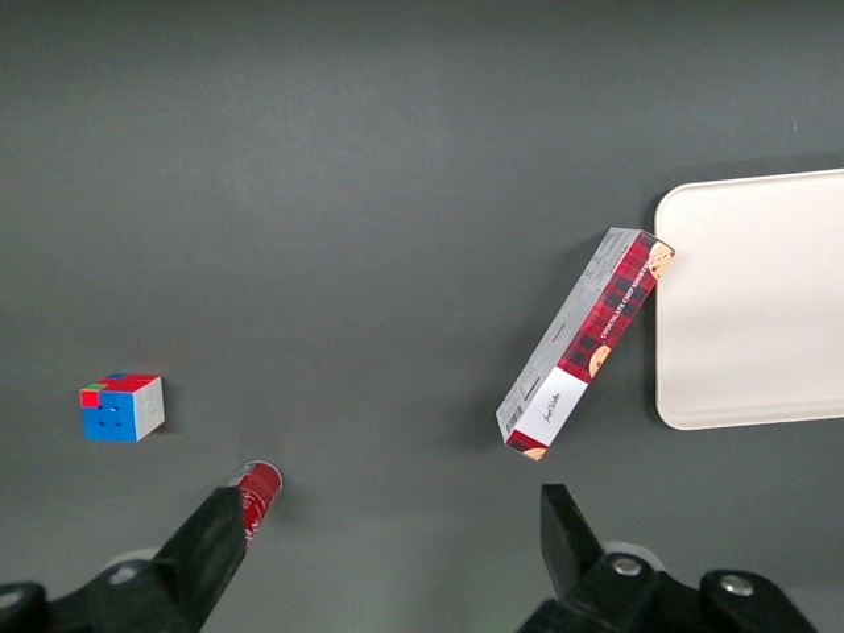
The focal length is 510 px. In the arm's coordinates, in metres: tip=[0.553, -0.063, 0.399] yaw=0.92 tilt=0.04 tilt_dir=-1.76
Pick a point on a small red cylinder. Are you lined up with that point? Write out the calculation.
Small red cylinder: at (257, 491)
Going straight down, the gripper lands at: (423, 305)
Offset right in the picture ≈ -0.179 m
Offset up in the picture ≈ -0.191 m
Picture right, in the arm's axes = (cos(yaw), sin(yaw)) = (cos(0.92), sin(0.92)) = (0.606, 0.796)
Picture up, in the arm's axes = (-sin(yaw), cos(yaw)) = (-0.796, 0.606)
Move = offset right × picture right + offset up × picture up = -0.179 × (0.606, 0.796) + (-0.191) × (-0.796, 0.606) = (0.044, -0.258) m
Target = tip + move = (0.553, -0.063) + (0.044, -0.258) = (0.597, -0.321) m
Length of the move = √(0.044² + (-0.258)²) = 0.262 m
Lined up (within 0.02 m)? 0.262 ≥ 0.02, so no
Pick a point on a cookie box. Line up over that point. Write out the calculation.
Cookie box: at (588, 342)
Going straight down, the gripper lands at: (423, 305)
Offset right in the picture ≈ 0.155 m
Offset up in the picture ≈ -0.023 m
Picture right, in the arm's axes = (cos(yaw), sin(yaw)) = (cos(0.92), sin(0.92)) = (0.606, 0.796)
Picture up, in the arm's axes = (-sin(yaw), cos(yaw)) = (-0.796, 0.606)
Move = offset right × picture right + offset up × picture up = 0.155 × (0.606, 0.796) + (-0.023) × (-0.796, 0.606) = (0.112, 0.109) m
Target = tip + move = (0.553, -0.063) + (0.112, 0.109) = (0.665, 0.046) m
Length of the move = √(0.112² + 0.109²) = 0.156 m
Lined up already (within 0.02 m)? 0.156 ≥ 0.02, so no
